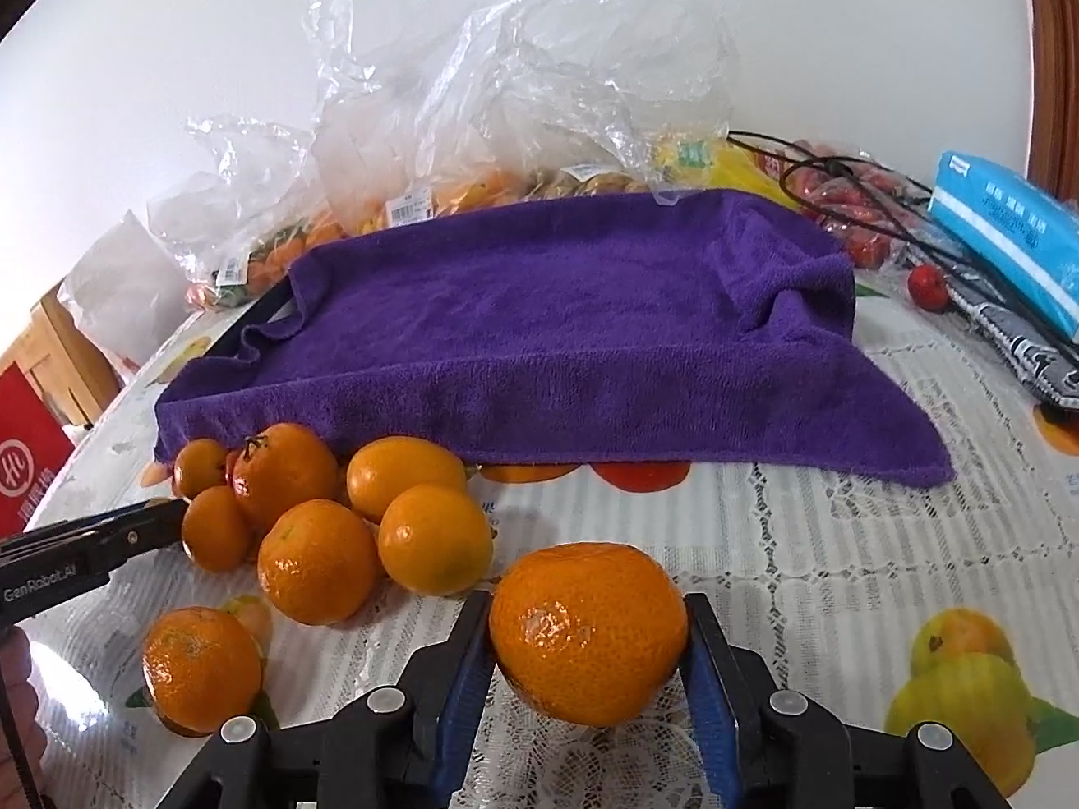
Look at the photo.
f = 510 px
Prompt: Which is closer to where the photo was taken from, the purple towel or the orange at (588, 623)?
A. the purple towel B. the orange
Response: B.

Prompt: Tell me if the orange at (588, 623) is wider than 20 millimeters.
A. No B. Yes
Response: B.

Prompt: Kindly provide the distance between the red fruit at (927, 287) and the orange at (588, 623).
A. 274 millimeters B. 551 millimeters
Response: A.

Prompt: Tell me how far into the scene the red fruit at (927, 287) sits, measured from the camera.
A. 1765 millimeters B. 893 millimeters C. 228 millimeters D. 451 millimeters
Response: C.

